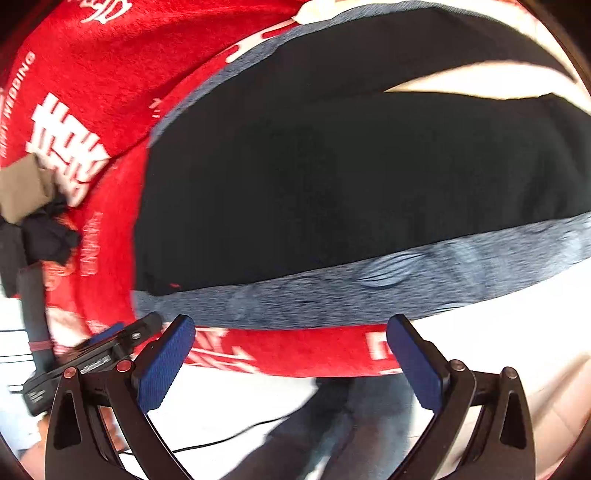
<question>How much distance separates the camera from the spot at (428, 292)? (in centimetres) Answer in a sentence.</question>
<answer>In camera coordinates, the spot at (428, 292) has a depth of 12.3 centimeters.</answer>
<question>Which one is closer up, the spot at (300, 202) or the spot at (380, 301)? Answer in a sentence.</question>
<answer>Between the spot at (300, 202) and the spot at (380, 301), the one more in the foreground is the spot at (380, 301).</answer>
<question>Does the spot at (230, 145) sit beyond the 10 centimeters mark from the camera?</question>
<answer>yep</answer>
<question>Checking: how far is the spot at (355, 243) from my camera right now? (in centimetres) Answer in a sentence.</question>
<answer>In camera coordinates, the spot at (355, 243) has a depth of 14.5 centimeters.</answer>
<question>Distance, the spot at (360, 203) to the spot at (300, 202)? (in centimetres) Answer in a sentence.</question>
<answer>Between the spot at (360, 203) and the spot at (300, 202), the distance is 4.3 centimeters.</answer>
